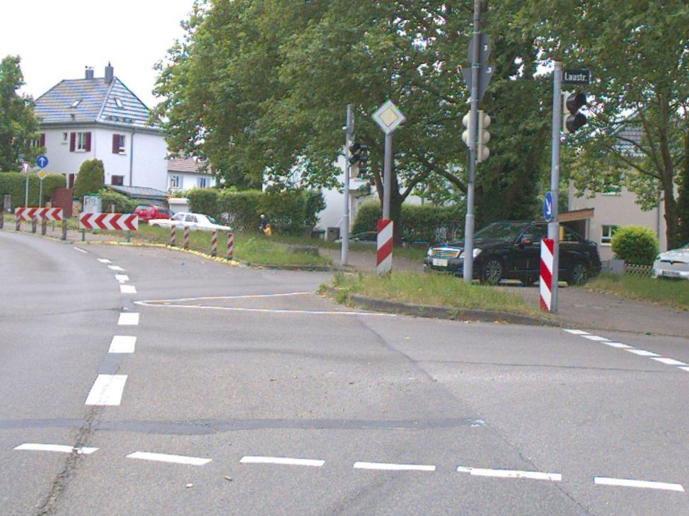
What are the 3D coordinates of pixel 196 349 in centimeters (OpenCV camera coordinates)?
(-152, 89, 1196)

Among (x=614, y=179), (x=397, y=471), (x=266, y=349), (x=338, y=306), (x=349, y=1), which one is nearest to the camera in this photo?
(x=397, y=471)

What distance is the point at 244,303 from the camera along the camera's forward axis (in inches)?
703

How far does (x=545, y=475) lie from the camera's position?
6.77 meters

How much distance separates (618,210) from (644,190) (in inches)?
431

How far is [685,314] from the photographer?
1834 cm

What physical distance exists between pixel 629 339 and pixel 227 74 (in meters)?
27.1

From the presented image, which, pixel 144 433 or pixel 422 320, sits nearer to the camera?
pixel 144 433

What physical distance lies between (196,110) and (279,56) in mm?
5716

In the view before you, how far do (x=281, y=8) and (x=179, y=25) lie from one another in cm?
1654

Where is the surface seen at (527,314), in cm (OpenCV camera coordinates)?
(252, 74, 1601)

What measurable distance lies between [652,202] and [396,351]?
4593 cm

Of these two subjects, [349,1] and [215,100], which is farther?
[215,100]

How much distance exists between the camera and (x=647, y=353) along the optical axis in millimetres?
13062

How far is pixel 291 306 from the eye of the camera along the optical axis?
17.5 m

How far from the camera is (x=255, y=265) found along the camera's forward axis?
28.1m

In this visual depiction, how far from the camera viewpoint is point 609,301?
19908 mm

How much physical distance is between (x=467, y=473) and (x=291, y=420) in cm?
177

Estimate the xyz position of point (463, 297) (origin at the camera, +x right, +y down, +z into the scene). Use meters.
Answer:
(1.69, 0.53, 16.38)

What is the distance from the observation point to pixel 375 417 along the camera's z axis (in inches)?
330

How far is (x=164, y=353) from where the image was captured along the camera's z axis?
1182 cm

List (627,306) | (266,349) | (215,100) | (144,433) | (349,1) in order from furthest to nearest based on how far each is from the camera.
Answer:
(215,100) > (349,1) > (627,306) > (266,349) > (144,433)

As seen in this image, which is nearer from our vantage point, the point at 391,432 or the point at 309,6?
the point at 391,432
